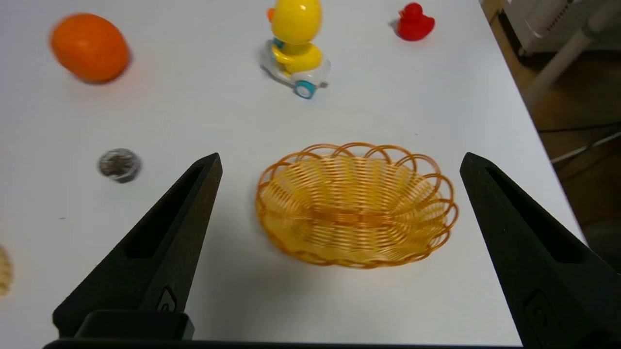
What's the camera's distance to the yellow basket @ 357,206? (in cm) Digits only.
31

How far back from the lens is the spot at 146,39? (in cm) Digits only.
43

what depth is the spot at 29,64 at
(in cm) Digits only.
41

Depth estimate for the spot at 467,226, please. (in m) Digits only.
0.33

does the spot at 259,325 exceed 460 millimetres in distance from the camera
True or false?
False

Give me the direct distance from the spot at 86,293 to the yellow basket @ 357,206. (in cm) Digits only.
27

